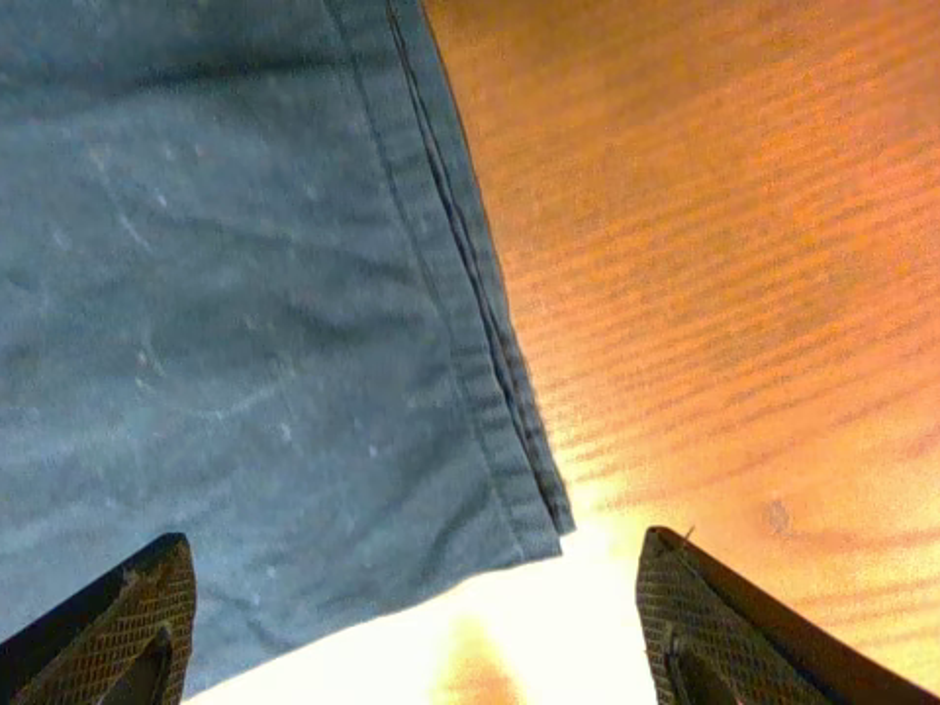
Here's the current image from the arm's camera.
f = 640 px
Left or right of the gripper: the black garment at pixel (149, 316)?
left
Along the approach axis only, how far from the fingertips to the black garment at pixel (149, 316)? Roughly is fine.
~9 cm
